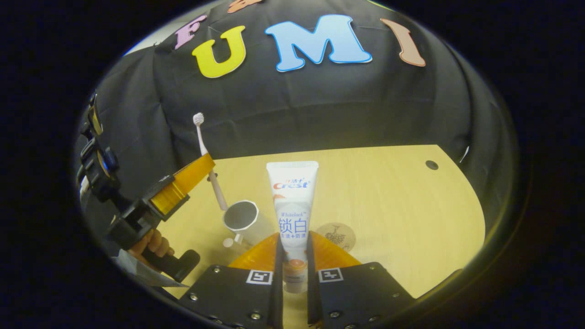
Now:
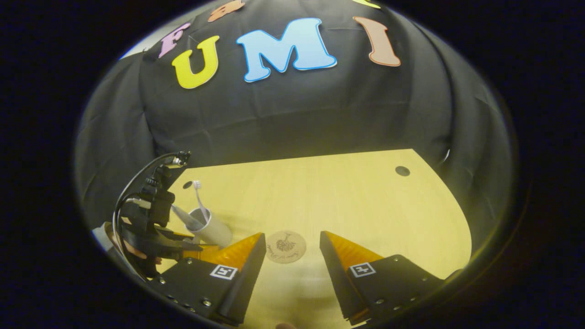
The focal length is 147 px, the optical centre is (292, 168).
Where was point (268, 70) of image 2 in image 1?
[302, 61]
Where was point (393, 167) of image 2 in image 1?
[424, 161]
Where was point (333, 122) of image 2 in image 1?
[367, 116]
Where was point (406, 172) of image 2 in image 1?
[435, 167]
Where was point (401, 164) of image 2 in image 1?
[430, 158]
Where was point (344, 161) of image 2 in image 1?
[378, 154]
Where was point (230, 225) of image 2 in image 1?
[270, 219]
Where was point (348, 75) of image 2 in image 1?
[381, 71]
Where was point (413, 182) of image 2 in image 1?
[441, 176]
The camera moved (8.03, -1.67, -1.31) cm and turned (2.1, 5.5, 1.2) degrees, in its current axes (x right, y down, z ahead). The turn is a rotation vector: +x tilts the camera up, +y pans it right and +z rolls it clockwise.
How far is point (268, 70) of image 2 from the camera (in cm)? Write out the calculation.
In image 1: (302, 61)
Lens distortion: too large to triangulate
Depth by eye ≈ 44.1 cm
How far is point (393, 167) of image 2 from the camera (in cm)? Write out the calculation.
In image 1: (424, 161)
Lens distortion: too large to triangulate
Depth by eye ≈ 43.9 cm
